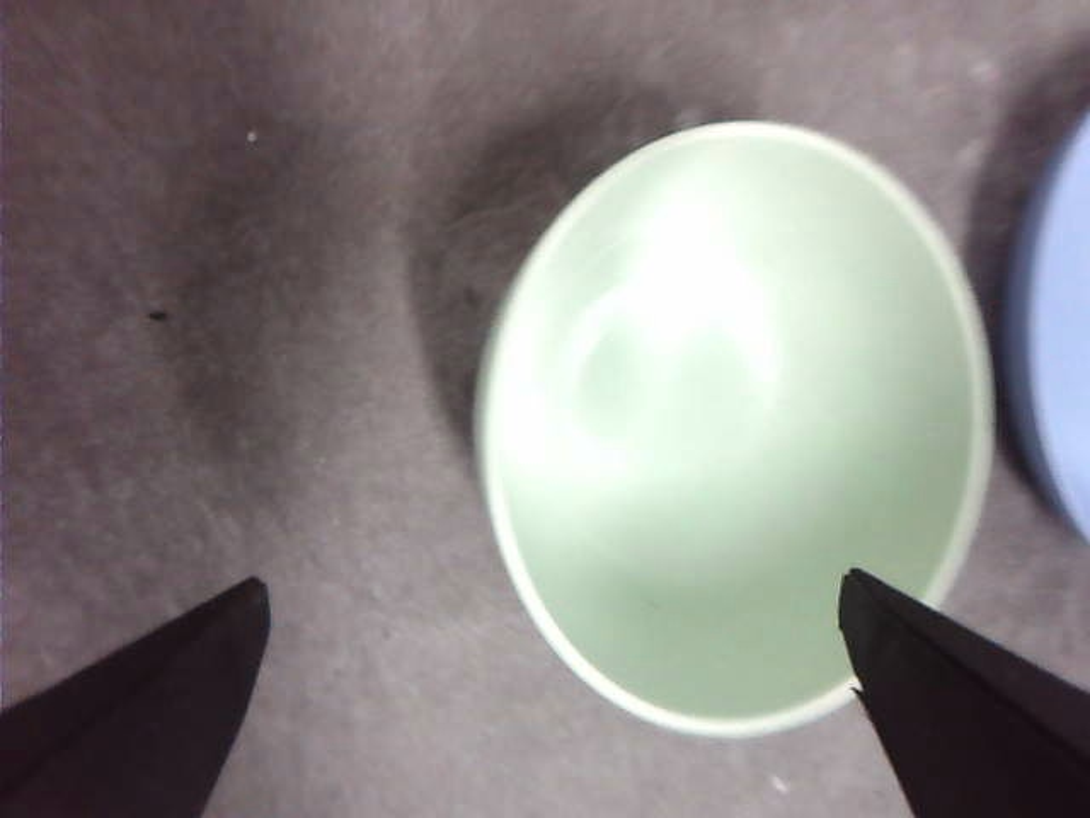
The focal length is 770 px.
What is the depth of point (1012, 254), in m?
0.265
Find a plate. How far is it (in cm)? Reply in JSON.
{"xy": [1056, 358], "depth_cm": 27.6}
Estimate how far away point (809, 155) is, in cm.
18.0
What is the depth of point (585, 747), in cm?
22.6
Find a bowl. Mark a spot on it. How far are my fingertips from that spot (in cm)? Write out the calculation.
Where the fingertips would meet: pixel (564, 595), depth ~ 12.3 cm
Bowl: pixel (733, 428), depth ~ 22.8 cm
Forward = object depth - fingertip depth = 22.8 - 12.3 = 10.5 cm
Right of the fingertips ~ 5.1 cm
Down from the fingertips ~ -2.4 cm
Total distance = sqrt(forward**2 + right**2 + down**2) = sqrt(10.5**2 + 5.1**2 + (-2.4)**2) = 11.9 cm
